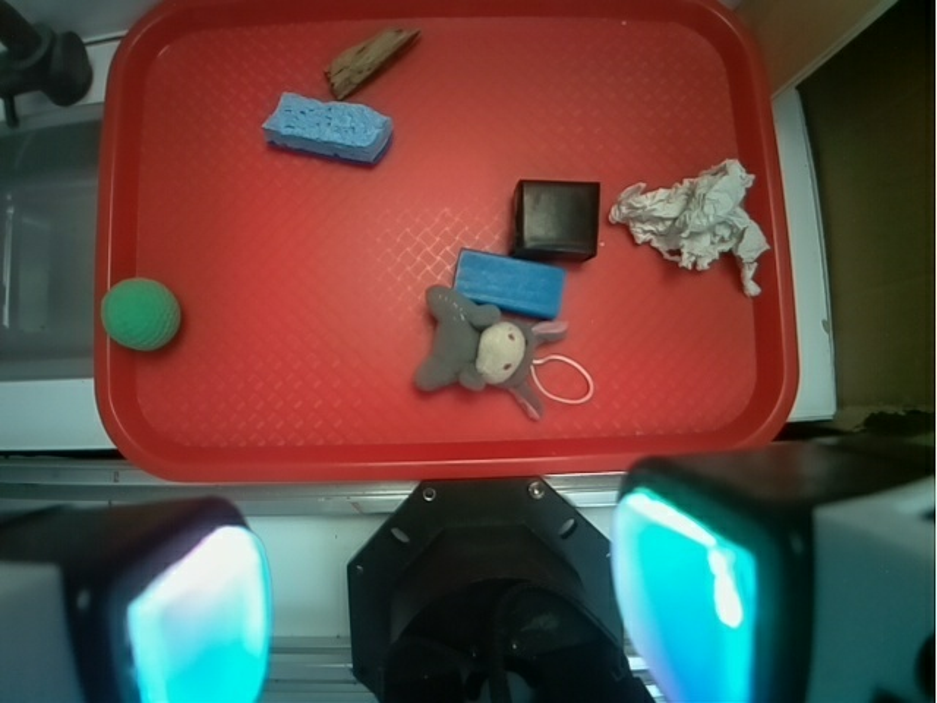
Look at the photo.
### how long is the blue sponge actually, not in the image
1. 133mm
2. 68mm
2

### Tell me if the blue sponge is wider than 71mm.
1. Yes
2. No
2

